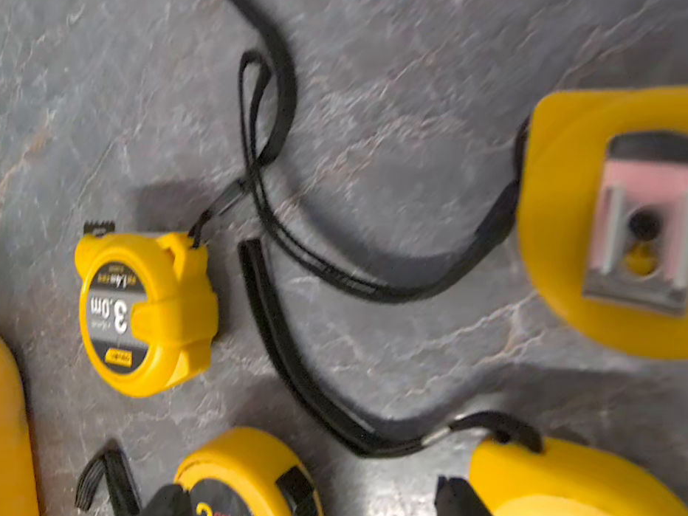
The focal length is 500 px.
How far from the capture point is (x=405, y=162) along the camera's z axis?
0.156 meters

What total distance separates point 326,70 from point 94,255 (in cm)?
11.3

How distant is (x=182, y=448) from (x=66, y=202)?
13.1cm

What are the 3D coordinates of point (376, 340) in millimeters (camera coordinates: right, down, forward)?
(10, 25, 167)

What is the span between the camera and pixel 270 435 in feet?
0.595

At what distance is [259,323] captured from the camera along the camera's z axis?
0.593 feet

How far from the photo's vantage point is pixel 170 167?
8.16 inches

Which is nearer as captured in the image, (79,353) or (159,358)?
(159,358)

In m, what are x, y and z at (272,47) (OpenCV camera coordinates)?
(-0.025, -0.068, 0.168)

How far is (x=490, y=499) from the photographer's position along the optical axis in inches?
5.12

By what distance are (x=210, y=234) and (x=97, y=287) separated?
0.048 meters

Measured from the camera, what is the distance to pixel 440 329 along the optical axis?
156 mm

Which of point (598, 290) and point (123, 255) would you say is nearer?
point (598, 290)

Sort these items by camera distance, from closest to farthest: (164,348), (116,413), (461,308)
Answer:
1. (461,308)
2. (164,348)
3. (116,413)

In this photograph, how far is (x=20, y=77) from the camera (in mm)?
258

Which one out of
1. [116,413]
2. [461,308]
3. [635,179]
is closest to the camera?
[635,179]

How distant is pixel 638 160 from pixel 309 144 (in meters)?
0.100

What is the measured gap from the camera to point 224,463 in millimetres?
168

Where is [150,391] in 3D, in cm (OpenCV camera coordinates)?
(-7.3, 4.7, 18.4)

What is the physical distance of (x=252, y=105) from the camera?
0.170 meters

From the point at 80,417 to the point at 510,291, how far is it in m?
0.230

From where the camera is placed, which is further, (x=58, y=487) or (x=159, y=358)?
(x=58, y=487)

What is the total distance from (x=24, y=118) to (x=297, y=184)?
0.609 feet
